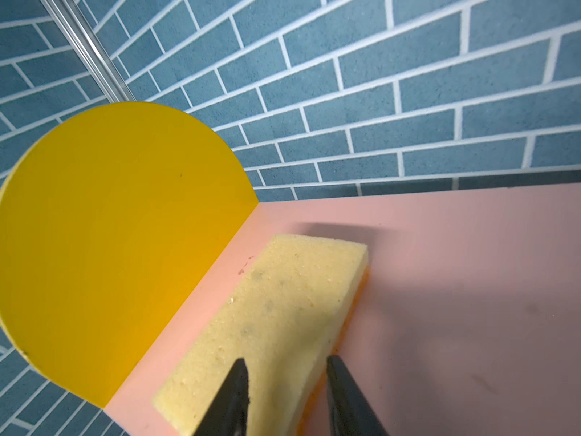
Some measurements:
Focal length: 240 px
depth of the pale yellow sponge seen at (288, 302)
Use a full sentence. The depth of the pale yellow sponge seen at (288, 302) is 12.9 centimetres.
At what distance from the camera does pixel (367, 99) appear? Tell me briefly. Measured from the camera, pixel (367, 99) is 31.1 centimetres away.
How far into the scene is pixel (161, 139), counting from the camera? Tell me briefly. The camera depth at pixel (161, 139) is 17.9 centimetres.
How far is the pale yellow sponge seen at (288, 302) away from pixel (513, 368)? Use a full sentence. As the crow flies, the pale yellow sponge seen at (288, 302) to pixel (513, 368) is 9.6 centimetres.
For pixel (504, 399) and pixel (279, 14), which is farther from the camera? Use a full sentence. Between pixel (504, 399) and pixel (279, 14), the more distant from the lens is pixel (279, 14).
